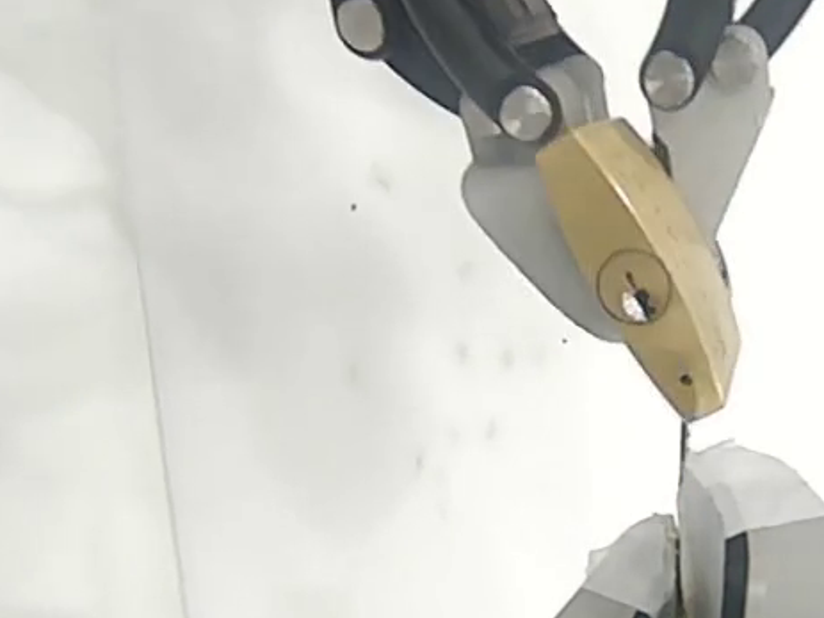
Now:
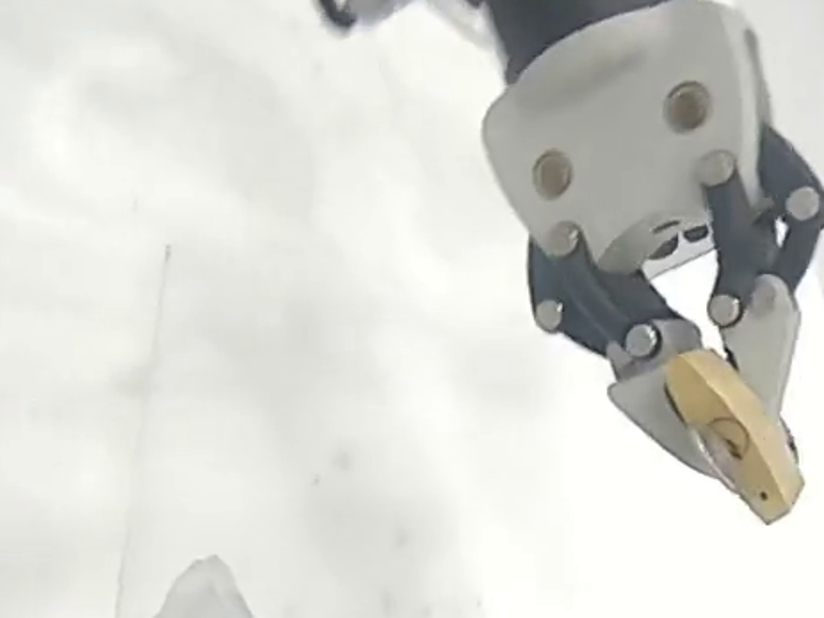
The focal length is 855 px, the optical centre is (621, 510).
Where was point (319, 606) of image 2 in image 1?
[383, 363]
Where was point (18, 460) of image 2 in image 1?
out of view
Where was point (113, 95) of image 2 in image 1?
out of view
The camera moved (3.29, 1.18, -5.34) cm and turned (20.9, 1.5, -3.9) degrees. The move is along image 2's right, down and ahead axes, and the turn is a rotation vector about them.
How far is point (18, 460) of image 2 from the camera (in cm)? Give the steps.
In image 1: out of view, so can't triangulate
Depth ≈ 29.9 cm
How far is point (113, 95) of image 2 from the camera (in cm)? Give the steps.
In image 1: out of view, so can't triangulate
Depth ≈ 35.7 cm
